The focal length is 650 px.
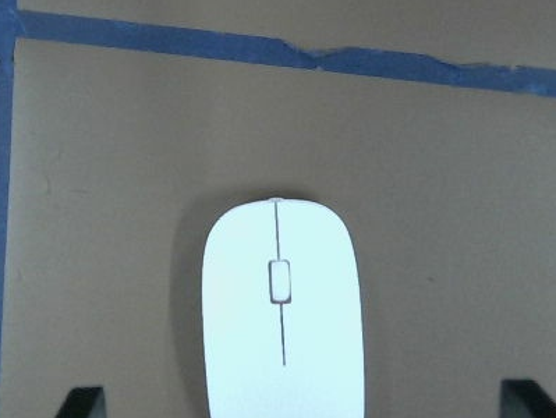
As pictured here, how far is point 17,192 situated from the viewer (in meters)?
0.247

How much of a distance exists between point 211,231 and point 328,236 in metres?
0.042

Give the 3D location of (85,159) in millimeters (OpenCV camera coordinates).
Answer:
(-73, -19, 244)

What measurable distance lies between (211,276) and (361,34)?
10.3 cm

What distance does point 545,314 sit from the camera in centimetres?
26.1

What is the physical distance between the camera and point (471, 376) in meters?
0.268

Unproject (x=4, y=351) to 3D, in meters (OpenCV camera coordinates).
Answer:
(-0.111, 0.058, 0.264)

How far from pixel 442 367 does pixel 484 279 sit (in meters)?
0.040

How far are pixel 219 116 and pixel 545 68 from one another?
0.120m

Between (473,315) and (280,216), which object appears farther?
(473,315)

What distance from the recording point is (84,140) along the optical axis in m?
0.242

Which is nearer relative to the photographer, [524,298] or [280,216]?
[280,216]

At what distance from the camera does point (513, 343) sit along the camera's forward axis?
0.264 metres

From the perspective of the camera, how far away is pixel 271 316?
23.7cm

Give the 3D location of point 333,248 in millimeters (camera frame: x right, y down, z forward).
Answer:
(20, 14, 236)

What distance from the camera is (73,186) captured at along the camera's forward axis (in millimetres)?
247

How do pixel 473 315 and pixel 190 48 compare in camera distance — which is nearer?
pixel 190 48

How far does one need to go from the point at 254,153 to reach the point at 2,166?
0.097 m

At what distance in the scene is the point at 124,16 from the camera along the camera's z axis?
9.05 inches

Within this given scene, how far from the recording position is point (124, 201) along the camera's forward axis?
0.248 m

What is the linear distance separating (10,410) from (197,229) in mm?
112
